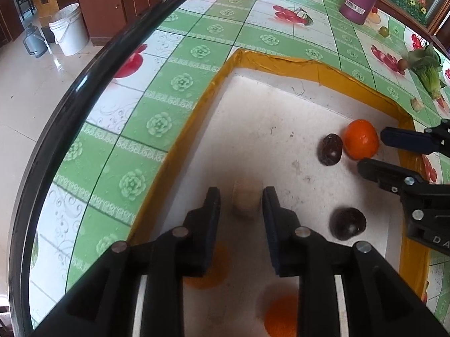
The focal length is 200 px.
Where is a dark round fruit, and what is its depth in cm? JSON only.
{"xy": [346, 223], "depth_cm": 11.9}
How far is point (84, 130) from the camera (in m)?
0.137
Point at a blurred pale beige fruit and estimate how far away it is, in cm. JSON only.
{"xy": [247, 199], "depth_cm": 11.8}
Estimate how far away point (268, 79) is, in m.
0.179
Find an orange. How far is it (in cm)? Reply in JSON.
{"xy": [360, 139], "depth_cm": 14.6}
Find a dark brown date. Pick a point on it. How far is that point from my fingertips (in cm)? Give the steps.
Where the fingertips would meet: pixel (239, 193), depth ≈ 13.1 cm
Dark brown date: pixel (330, 149), depth ≈ 14.7 cm
Ahead = object depth − fingertip depth = 14.7 − 13.1 = 1.6 cm
Right of the fingertips ≈ 7.0 cm
Down from the fingertips ≈ -2.8 cm
Total distance = √(ahead² + right² + down²) = √(1.6² + 7.0² + (-2.8)²) = 7.7 cm
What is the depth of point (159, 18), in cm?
21.7
